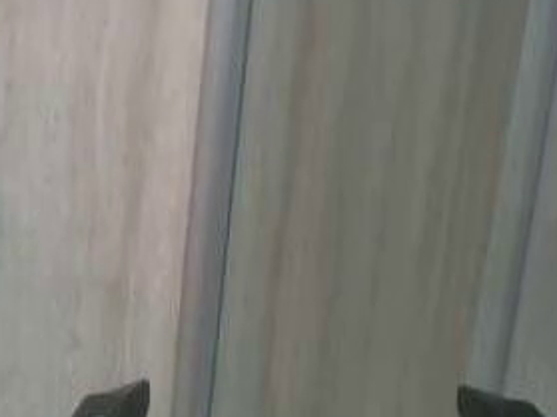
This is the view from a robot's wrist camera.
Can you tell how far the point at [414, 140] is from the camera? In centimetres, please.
58.4 cm
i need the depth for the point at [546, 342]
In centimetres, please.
52.2 cm
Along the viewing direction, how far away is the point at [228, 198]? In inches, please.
29.1 in
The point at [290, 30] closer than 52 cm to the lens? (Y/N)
N
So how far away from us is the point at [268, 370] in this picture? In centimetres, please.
71.3 cm
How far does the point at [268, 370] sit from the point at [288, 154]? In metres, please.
0.179 m
